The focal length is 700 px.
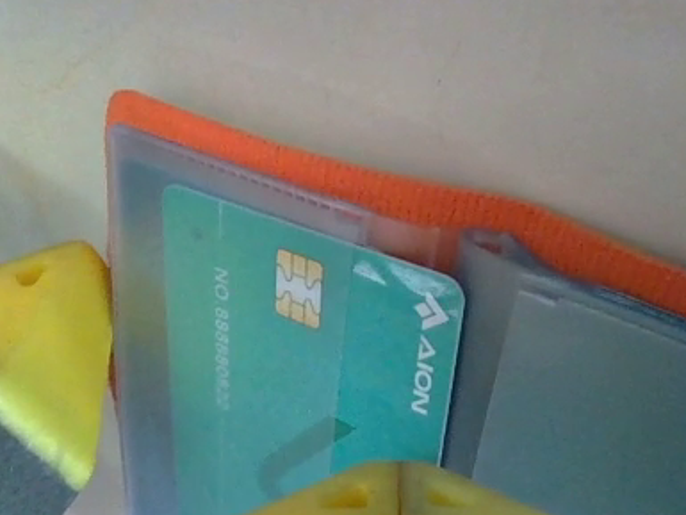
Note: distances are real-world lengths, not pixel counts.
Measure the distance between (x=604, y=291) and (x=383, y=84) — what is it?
4.2 centimetres

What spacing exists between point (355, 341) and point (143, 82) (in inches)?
2.57

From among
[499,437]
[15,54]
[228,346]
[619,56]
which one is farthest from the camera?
[15,54]

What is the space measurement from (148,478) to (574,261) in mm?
109

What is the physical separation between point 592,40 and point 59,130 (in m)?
0.118

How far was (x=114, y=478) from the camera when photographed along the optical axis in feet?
0.635

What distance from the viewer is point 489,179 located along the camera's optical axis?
0.304ft

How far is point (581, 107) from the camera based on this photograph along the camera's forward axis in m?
0.082

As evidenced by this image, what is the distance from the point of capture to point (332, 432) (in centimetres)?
11.5

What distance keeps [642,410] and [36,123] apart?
0.139m

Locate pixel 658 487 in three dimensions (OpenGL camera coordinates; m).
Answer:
(0.040, -0.029, -0.086)

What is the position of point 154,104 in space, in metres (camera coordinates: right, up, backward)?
(-0.034, 0.028, -0.128)

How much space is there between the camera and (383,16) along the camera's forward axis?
0.313ft

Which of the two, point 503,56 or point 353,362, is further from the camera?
point 353,362

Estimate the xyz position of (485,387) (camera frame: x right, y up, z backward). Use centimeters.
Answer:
(2.0, -1.8, -9.8)

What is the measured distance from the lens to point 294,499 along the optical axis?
0.080m

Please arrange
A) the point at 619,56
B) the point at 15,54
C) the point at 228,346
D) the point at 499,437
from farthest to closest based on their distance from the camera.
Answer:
the point at 15,54 > the point at 228,346 > the point at 499,437 > the point at 619,56

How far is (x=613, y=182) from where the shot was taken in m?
0.082

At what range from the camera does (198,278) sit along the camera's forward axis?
0.121 m

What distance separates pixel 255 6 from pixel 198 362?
0.063 m

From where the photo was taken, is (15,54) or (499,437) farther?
(15,54)

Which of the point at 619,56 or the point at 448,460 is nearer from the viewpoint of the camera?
the point at 619,56

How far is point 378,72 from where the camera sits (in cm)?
9.9
